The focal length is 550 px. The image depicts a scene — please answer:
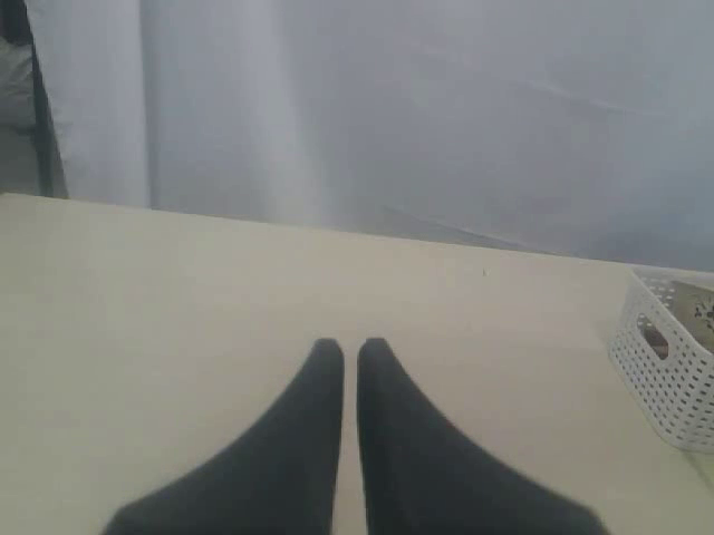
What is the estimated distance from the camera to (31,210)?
25.98 inches

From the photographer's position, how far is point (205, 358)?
466 mm

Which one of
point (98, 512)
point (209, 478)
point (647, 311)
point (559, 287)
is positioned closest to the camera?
point (209, 478)

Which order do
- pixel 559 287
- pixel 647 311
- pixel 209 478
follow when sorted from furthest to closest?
pixel 559 287, pixel 647 311, pixel 209 478

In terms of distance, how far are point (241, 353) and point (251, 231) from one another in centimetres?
24.3

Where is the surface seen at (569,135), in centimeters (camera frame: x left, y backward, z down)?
(-27.3, -70.5, -13.7)

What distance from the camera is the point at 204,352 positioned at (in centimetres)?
47.3

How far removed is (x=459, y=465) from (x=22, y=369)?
1.481 feet

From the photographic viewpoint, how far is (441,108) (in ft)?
2.267

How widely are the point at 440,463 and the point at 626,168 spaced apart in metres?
0.753

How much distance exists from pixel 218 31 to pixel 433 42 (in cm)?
25.4

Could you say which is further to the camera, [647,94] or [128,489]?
[647,94]

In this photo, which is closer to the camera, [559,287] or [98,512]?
[98,512]

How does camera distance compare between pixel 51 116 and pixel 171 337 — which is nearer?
pixel 171 337

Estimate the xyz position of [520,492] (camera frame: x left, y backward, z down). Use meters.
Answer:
(-0.019, -0.063, 0.028)

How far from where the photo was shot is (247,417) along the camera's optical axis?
1.344 ft

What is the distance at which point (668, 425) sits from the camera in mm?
448

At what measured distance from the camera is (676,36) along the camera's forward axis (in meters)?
0.641

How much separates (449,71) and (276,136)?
0.760 ft

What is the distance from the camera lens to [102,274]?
0.556 meters

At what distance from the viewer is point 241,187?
29.56 inches

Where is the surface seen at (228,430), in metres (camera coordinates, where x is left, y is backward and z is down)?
(0.091, -0.396, 0.135)

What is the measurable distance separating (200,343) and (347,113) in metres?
0.354
